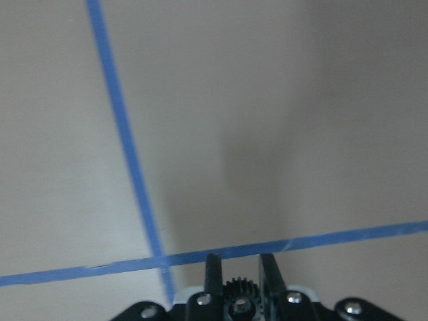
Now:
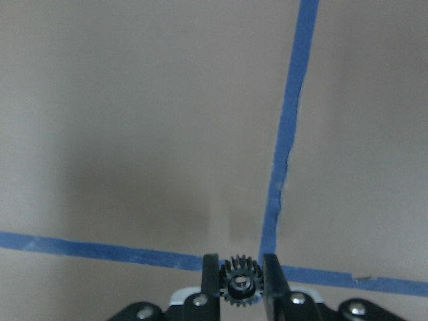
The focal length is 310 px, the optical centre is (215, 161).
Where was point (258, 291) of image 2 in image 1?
on the gripper
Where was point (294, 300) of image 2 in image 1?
on the gripper
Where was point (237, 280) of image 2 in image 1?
on the gripper
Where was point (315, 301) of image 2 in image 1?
on the gripper
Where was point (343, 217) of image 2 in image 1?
out of view
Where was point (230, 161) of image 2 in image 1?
out of view
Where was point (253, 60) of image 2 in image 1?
out of view
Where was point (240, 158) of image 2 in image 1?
out of view
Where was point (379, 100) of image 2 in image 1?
out of view
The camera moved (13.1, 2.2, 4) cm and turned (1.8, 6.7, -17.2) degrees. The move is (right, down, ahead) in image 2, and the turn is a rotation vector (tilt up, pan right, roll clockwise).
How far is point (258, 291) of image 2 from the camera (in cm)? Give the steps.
Match in image 1: it moves with the camera, so can't triangulate
Estimated depth: about 12.3 cm
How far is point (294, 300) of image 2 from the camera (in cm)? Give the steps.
Match in image 1: it moves with the camera, so can't triangulate
Estimated depth: about 11.3 cm
